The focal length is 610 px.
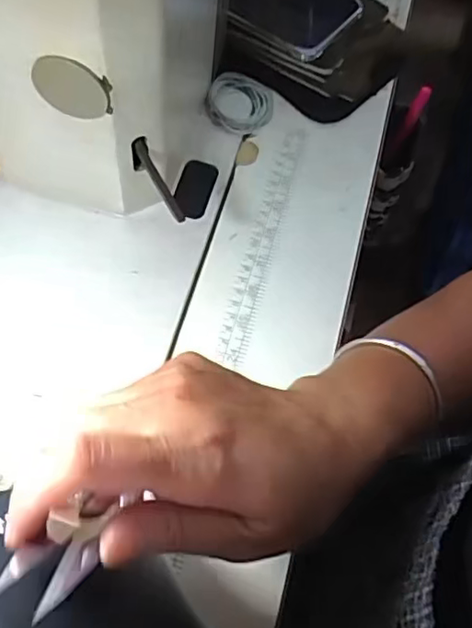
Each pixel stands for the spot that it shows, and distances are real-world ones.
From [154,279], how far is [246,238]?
7.7 cm

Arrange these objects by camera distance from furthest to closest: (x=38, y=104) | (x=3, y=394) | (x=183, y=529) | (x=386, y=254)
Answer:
(x=386, y=254) → (x=3, y=394) → (x=38, y=104) → (x=183, y=529)

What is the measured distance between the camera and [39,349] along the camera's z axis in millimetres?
413

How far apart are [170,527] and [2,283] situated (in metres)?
0.267

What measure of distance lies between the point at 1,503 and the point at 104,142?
0.769 ft

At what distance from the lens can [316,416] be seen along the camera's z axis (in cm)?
26.5

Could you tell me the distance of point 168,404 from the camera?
23.4cm

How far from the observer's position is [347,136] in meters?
0.498

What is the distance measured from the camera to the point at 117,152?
15.44 inches

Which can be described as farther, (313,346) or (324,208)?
(324,208)

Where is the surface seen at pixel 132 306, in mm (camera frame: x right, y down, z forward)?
(-74, -5, 432)

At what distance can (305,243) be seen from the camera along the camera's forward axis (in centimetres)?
45.8

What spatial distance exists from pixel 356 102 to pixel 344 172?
0.231 feet

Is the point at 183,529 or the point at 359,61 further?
the point at 359,61

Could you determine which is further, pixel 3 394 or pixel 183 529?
pixel 3 394

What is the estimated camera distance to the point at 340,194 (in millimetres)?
475

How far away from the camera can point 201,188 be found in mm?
474

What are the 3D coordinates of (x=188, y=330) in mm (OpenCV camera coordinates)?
(-34, 11, 432)

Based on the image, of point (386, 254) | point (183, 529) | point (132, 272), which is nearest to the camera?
point (183, 529)

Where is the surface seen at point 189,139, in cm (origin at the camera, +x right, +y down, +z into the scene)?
(-3.8, -14.3, 48.5)

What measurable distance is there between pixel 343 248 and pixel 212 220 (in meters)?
0.102

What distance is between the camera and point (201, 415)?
23.0 centimetres
